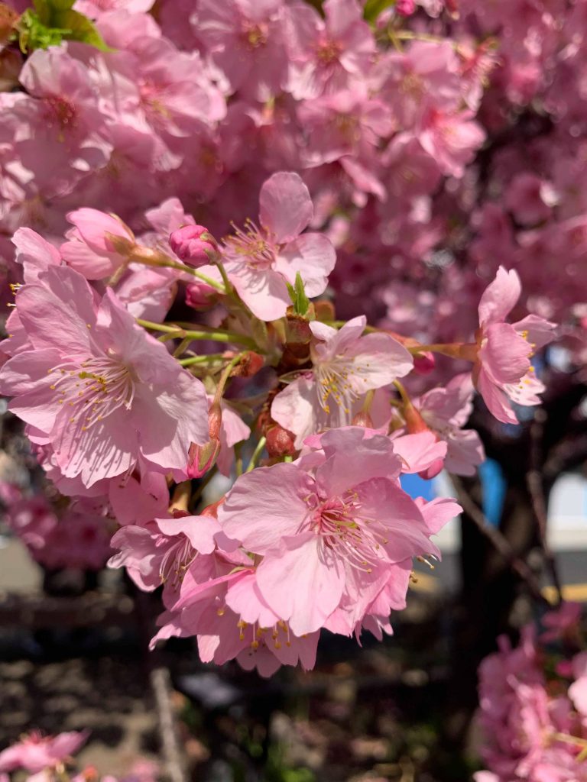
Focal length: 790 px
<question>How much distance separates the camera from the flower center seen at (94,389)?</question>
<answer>It's roughly 12.9 cm from the lens.</answer>
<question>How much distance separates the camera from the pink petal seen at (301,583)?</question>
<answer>It's roughly 12.2 cm from the lens.</answer>
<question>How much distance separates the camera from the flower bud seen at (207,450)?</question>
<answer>It's roughly 12.9 cm from the lens.</answer>
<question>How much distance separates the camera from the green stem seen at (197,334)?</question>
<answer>It's roughly 13.9 cm from the lens.</answer>
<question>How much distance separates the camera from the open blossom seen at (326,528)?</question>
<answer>It's roughly 12.9 cm from the lens.</answer>
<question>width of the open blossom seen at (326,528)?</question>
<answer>3.1 cm or so.</answer>
